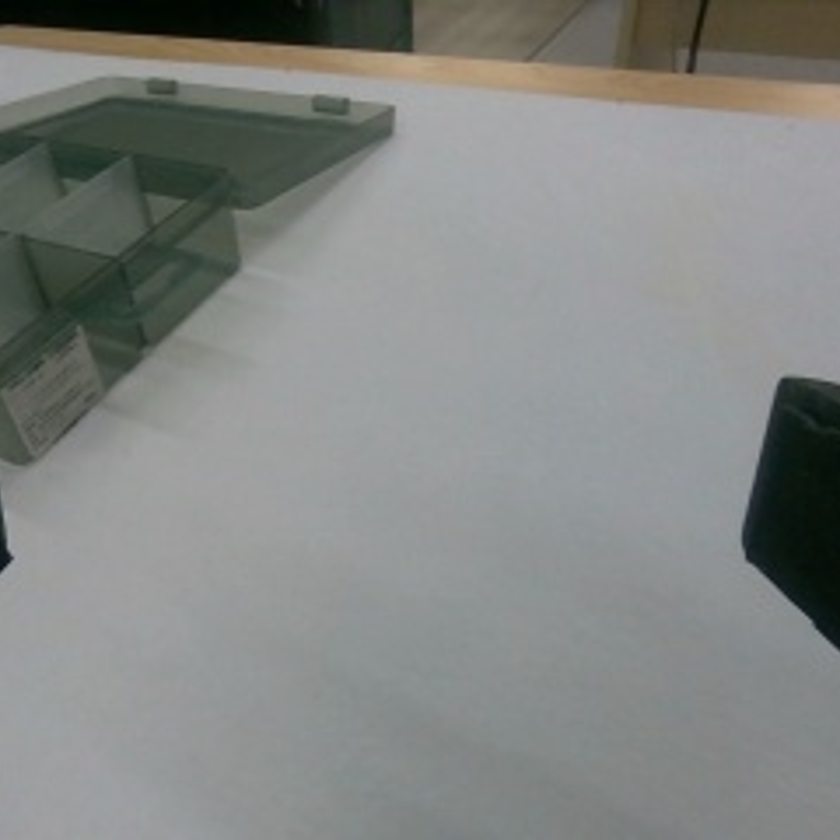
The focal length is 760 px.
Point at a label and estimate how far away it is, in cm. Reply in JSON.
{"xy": [54, 393], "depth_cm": 24.0}
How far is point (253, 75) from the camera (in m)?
0.476
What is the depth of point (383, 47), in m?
1.969
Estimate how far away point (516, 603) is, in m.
0.187
